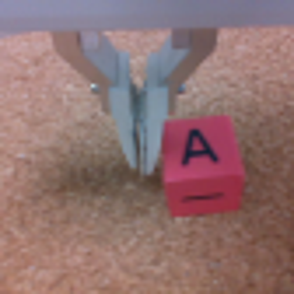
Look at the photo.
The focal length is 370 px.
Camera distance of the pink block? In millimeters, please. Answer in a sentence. I'd estimate 160 millimetres.
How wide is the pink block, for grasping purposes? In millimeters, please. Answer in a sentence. It's about 32 millimetres across.
